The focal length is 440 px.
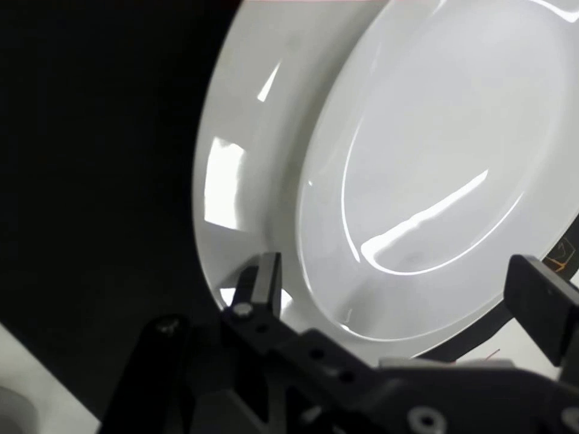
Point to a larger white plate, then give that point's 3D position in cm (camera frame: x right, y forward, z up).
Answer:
(254, 126), at (-1.1, 13.9, 2.8)

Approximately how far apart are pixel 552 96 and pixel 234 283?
0.582 ft

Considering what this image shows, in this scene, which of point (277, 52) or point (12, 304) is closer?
point (277, 52)

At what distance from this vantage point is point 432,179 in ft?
0.674

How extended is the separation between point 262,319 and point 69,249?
82 mm

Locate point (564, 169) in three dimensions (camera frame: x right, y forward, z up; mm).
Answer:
(152, 235, 26)

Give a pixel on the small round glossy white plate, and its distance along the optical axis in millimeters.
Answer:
[462, 150], 205 millimeters

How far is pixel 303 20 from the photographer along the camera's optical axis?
0.418ft

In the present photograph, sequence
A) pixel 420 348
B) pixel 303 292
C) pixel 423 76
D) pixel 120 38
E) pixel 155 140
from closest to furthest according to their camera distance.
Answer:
pixel 120 38 → pixel 155 140 → pixel 423 76 → pixel 303 292 → pixel 420 348

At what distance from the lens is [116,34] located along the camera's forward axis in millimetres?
127

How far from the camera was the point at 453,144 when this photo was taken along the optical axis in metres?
0.200

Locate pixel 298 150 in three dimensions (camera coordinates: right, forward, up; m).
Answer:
(0.003, 0.153, 0.023)

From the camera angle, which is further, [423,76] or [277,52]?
[423,76]

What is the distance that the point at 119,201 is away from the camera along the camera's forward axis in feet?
0.509

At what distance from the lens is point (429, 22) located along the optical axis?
153 millimetres

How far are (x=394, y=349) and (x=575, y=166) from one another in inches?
5.60

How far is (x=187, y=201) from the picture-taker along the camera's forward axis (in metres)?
0.167

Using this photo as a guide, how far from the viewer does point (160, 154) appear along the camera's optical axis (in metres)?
0.153

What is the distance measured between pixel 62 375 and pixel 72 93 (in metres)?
0.116
